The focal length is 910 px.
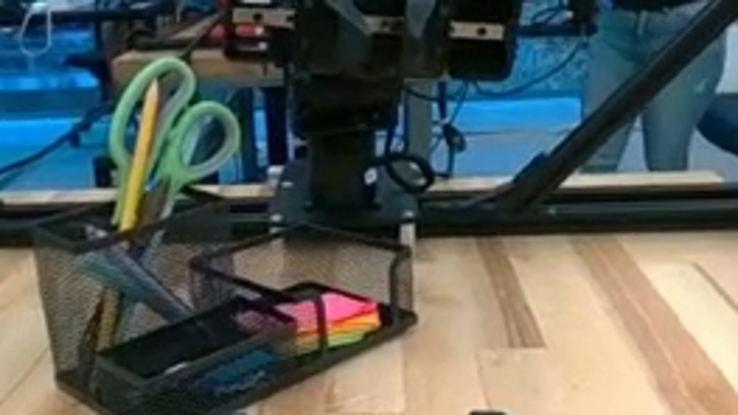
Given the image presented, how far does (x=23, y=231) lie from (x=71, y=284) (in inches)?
12.74

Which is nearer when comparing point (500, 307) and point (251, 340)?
point (251, 340)

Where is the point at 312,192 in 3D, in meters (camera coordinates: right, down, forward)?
(-0.048, -0.012, 0.764)

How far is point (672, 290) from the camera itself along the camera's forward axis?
2.119ft

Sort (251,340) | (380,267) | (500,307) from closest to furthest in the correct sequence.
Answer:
(251,340), (500,307), (380,267)

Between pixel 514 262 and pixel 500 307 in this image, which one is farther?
pixel 514 262

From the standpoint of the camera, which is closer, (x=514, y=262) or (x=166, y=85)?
(x=166, y=85)

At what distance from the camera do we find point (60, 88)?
375.9 centimetres

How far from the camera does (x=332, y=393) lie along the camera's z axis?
502mm

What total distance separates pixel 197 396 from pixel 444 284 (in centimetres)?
24.6

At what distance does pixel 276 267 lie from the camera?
27.28 inches

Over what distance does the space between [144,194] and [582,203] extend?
0.426 meters

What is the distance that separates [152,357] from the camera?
47.7 cm

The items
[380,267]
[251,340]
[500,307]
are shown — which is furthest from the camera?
[380,267]

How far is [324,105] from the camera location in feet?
2.333

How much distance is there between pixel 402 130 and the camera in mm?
786

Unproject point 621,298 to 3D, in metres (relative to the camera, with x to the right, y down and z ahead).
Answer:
(0.169, 0.063, 0.630)

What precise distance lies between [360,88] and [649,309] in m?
0.272

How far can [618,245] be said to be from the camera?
74.1cm

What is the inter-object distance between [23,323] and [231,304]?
172mm

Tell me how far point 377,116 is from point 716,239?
11.21 inches

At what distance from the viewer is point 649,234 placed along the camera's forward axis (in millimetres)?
763

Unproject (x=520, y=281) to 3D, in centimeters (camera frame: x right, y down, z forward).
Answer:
(10.7, 5.5, 66.2)
